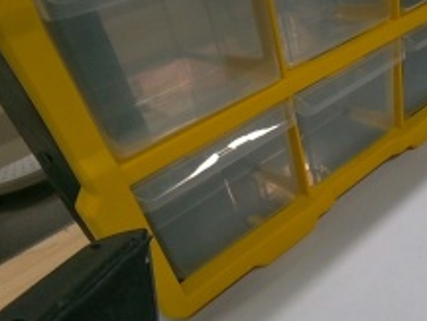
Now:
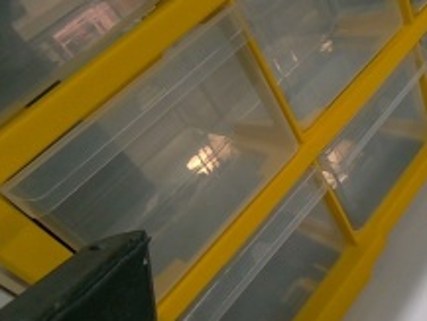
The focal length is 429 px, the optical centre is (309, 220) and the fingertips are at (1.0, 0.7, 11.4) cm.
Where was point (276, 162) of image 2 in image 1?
[256, 86]
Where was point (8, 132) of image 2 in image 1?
out of view
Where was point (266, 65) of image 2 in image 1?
[272, 3]
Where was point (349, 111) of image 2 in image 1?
[330, 67]
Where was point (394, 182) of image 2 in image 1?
[353, 158]
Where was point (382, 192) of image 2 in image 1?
[341, 162]
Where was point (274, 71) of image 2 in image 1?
[277, 14]
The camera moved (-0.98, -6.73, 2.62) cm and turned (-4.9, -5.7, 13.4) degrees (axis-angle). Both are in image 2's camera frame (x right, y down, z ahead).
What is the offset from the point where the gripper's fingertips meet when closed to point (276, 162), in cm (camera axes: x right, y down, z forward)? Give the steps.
Same point in image 1: (256, 86)
Lens distortion: small
Without the rotation = (256, 86) rotated by (4.9, 5.7, -13.4) degrees = (263, 58)
Parallax in y = 58 − 162 = -104 px
Pixels from centre = 58 − 220 = -162 px
Depth = (focal length × move down − pixels from centre × move ahead) / parallax = (429 × (-6.73) − (-162) × 2.62) / (-104) = (-2887.17 − (-424.44)) / (-104) = -2462.73 / (-104) = 23.7 cm
Right of the camera = (x − centre x) × depth / focal length = (276 − 309) × 23.7 / 429 = -1.8 cm
Down from the camera = (y − centre y) × depth / focal length = (162 − 220) × 23.7 / 429 = -3.2 cm
From the fingertips = (right, down, depth) − fingertips = (-1.8, -3.2, 23.7) − (1.0, 0.7, 11.4) = (-2.8, -3.9, 12.3) cm
Between the fingers? no
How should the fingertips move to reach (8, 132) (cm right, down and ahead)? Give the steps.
Same point in image 1: out of view, so can't triangulate
Estimated depth ≈ 14.0 cm
Right of the camera ≈ -10.0 cm
Down from the camera ≈ -2.9 cm
From the fingertips = (right, down, depth) − fingertips = (-10.0, -2.9, 14.0) − (1.0, 0.7, 11.4) = (-11.0, -3.6, 2.6) cm
Between the fingers? no
